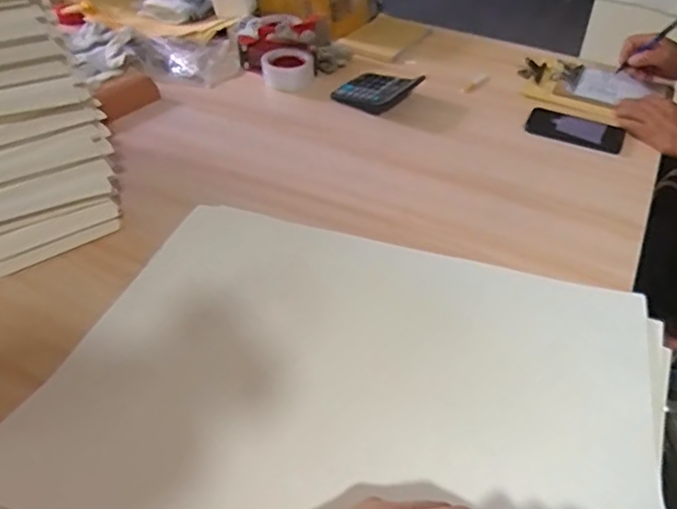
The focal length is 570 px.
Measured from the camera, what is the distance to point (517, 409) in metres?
0.501

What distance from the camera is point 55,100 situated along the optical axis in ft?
2.315

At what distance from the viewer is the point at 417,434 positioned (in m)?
0.504

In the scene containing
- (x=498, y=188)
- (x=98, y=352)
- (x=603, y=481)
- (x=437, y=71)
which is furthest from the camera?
(x=437, y=71)

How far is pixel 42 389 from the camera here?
1.733ft

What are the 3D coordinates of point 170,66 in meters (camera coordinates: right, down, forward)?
(-0.320, -0.362, 1.151)

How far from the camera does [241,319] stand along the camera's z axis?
578mm

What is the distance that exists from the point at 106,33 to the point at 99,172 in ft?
2.097

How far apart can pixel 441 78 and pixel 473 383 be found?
0.725 metres

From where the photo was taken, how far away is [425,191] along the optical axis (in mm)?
845

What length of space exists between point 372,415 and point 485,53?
3.003 feet

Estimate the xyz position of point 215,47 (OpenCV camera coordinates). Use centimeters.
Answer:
(-24.7, -41.9, 120.1)

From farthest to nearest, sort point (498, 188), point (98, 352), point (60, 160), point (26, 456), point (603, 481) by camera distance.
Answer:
point (498, 188)
point (60, 160)
point (98, 352)
point (26, 456)
point (603, 481)

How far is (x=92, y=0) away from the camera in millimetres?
1369

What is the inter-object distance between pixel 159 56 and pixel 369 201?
601mm

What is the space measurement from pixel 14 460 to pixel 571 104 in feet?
3.305

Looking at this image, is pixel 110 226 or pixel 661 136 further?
pixel 661 136

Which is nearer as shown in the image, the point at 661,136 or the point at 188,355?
the point at 188,355

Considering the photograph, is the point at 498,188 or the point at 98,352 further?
the point at 498,188

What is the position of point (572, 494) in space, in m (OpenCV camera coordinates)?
(0.182, 0.187, 0.428)

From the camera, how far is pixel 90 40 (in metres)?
1.242

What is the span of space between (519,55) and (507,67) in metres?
0.054

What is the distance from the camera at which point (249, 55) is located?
1.144 m
